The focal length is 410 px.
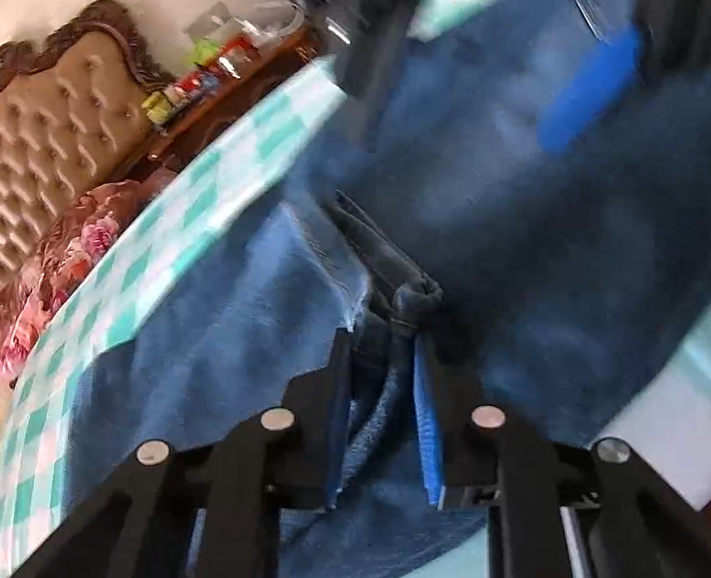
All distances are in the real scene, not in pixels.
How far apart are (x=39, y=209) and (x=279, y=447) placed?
5.809ft

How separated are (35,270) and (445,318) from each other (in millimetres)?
1456

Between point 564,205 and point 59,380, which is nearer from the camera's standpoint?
point 564,205

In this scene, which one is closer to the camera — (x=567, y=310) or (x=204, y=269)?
(x=567, y=310)

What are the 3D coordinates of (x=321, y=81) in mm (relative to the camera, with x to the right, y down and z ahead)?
(-43, -237, 431)

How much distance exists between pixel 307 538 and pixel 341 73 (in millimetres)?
145

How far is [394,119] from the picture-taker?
0.245 metres

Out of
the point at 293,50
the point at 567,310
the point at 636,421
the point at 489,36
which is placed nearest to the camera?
the point at 636,421

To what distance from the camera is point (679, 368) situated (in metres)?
0.094

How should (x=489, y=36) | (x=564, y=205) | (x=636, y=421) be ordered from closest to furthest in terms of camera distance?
1. (x=636, y=421)
2. (x=564, y=205)
3. (x=489, y=36)

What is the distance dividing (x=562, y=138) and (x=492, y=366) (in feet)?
0.283

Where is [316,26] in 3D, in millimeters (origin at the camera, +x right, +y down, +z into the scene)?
(-119, -707, 953)

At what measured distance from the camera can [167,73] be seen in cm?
123.4

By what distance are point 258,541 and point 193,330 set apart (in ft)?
0.599

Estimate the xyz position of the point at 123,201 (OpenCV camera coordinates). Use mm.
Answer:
(-685, -235, 1051)

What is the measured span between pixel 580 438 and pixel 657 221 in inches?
3.15

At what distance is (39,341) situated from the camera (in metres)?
0.580

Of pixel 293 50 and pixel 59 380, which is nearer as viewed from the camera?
pixel 59 380

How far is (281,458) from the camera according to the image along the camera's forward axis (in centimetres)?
7.4

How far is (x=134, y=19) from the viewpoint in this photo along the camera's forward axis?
1.085 m

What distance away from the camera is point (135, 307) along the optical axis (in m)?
0.359

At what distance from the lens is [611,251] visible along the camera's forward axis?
123 mm

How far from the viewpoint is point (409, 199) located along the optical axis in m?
0.201
